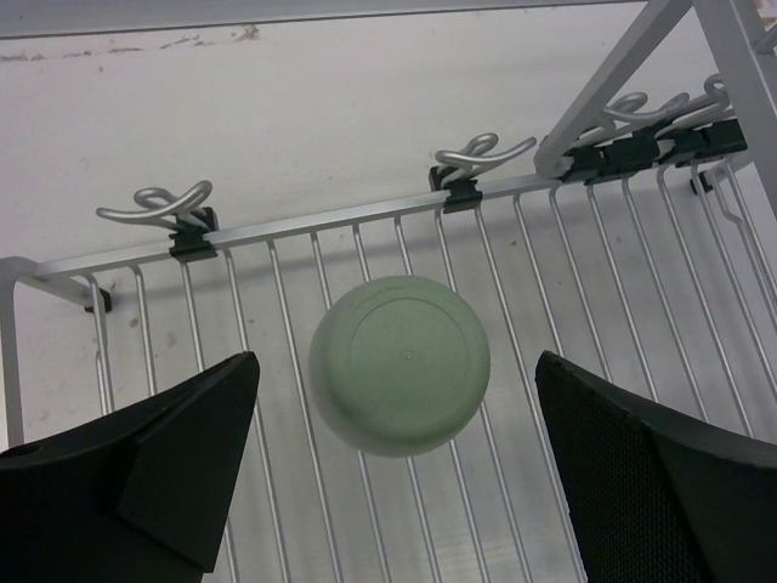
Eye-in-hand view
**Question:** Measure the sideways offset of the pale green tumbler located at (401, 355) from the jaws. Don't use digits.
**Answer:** Right by two millimetres.

